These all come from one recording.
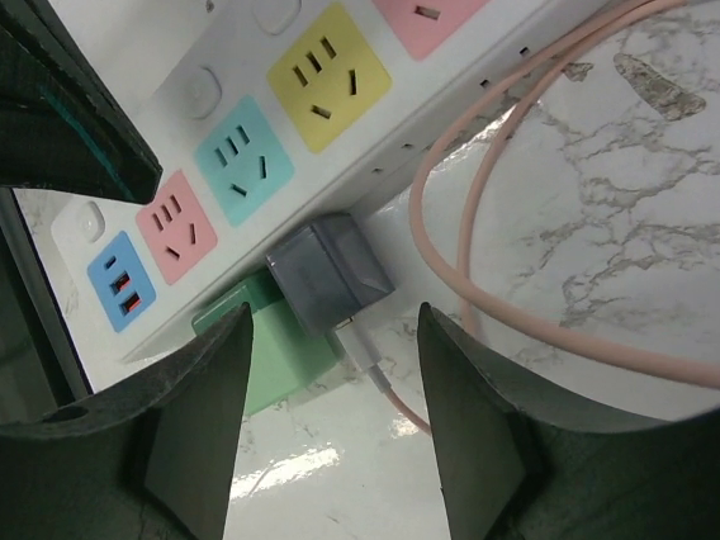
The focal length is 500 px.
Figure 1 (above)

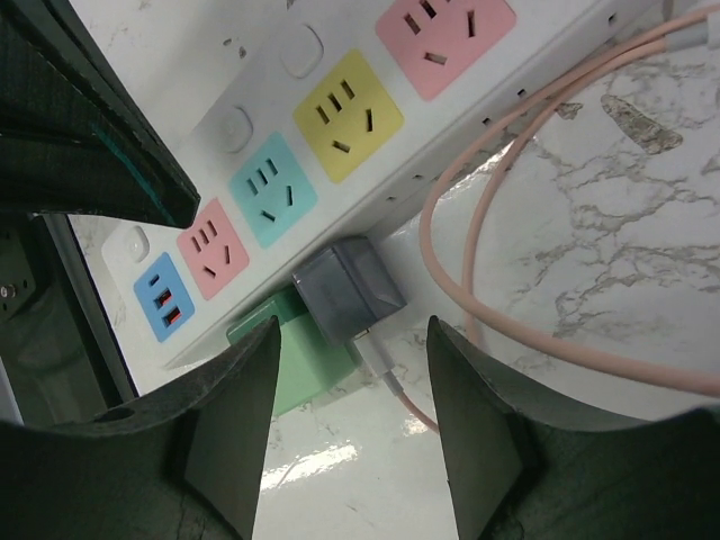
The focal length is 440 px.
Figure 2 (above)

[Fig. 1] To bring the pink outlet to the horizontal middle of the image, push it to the right.
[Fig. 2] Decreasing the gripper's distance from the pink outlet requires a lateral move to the left.
